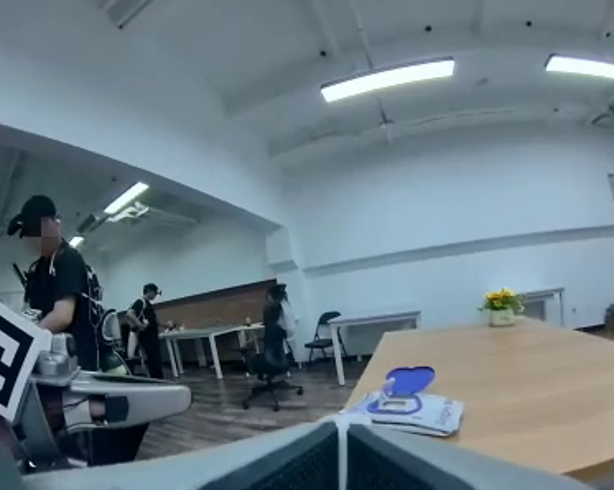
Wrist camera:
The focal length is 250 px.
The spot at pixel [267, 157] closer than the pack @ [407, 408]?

no

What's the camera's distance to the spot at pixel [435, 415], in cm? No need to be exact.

about 29 cm

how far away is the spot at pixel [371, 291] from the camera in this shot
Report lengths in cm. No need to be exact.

about 326 cm

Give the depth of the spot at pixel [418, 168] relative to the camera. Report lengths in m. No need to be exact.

about 3.16 m

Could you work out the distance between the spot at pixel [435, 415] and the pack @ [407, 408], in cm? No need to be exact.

about 5 cm

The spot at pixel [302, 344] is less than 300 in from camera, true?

yes

